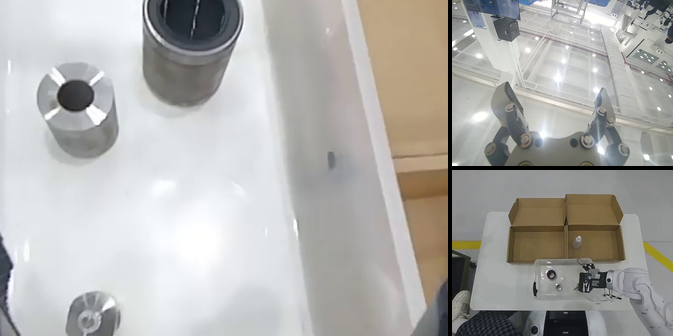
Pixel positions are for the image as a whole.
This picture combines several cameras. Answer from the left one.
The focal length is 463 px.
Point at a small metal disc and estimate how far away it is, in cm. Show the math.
Pixel: (94, 320)
Edges: (67, 319), (120, 319)
Size in pixels = 120 - 67 = 53 px
Physical size ~ 2.4 cm
Depth = focal length * physical size / size in pixels = 463 * 2.4 / 53 = 21.0 cm
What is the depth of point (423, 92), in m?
0.32
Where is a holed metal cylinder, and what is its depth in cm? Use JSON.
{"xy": [78, 111], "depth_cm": 24.6}
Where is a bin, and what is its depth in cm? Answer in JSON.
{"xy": [354, 69], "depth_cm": 21.3}
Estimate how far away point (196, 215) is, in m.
0.28
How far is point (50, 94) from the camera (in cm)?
23.1
